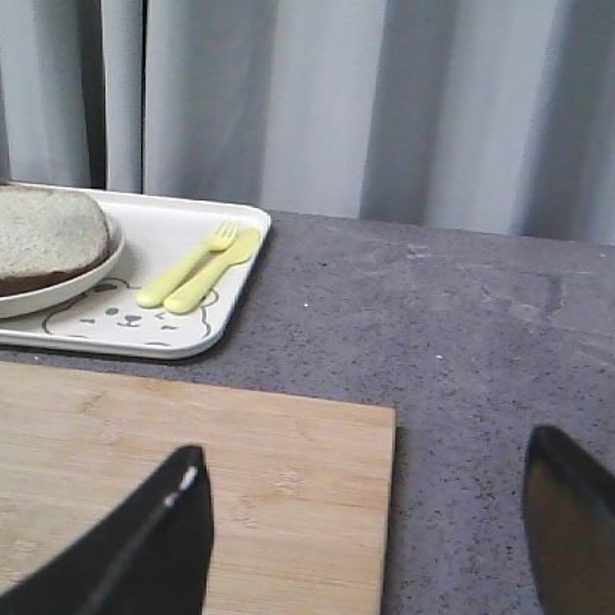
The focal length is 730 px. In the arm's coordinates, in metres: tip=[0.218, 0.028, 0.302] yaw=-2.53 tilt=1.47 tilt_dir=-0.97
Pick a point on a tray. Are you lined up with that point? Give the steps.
Tray: at (101, 321)
Going straight down, the gripper lands: below the picture
Offset right in the picture ~ -0.180 m
Offset up in the picture ~ 0.364 m
Picture right, in the arm's axes = (cos(yaw), sin(yaw)) = (cos(-2.53), sin(-2.53)) = (-0.819, -0.574)
Picture up, in the arm's axes = (-sin(yaw), cos(yaw)) = (0.574, -0.819)
Move = offset right * picture right + offset up * picture up = -0.180 * (-0.819, -0.574) + 0.364 * (0.574, -0.819) = (0.356, -0.195) m
Target = tip + move = (0.218, 0.028) + (0.356, -0.195) = (0.574, -0.167) m
Length of the move = sqrt(0.356**2 + (-0.195)**2) = 0.406 m
Lined up (within 0.02 m)? 0.406 >= 0.02, so no
